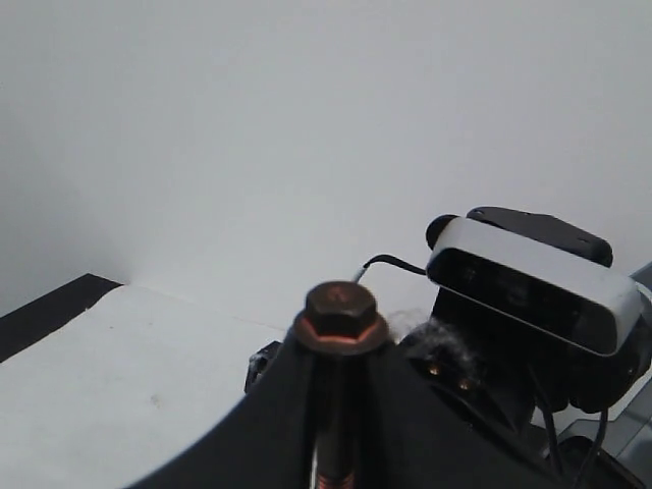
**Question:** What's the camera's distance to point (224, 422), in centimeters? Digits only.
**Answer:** 7.7

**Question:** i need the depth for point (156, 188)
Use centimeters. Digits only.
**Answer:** 69.2

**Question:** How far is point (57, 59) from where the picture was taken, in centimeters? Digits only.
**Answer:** 65.7

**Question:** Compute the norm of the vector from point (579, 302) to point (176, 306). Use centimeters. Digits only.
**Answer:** 67.4

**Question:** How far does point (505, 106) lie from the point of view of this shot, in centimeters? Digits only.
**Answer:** 52.1

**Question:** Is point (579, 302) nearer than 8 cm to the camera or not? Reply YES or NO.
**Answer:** NO

